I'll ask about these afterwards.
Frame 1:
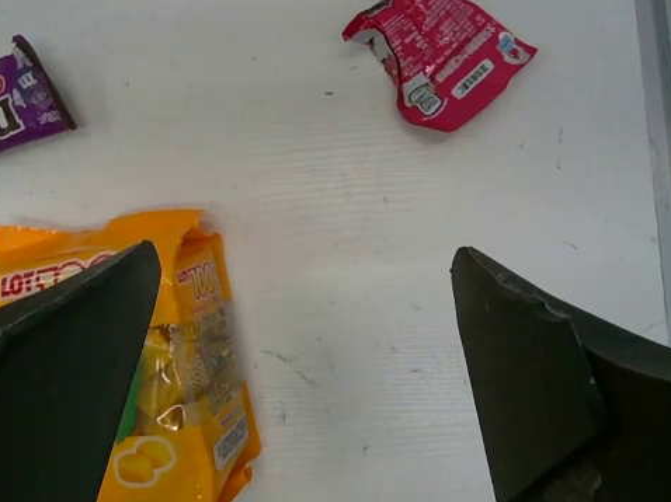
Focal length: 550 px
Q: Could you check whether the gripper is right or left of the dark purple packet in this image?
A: right
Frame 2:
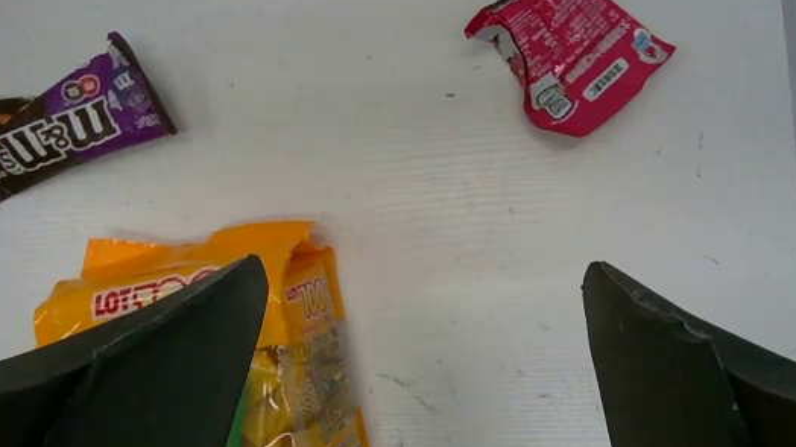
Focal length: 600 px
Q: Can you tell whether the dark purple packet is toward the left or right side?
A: left
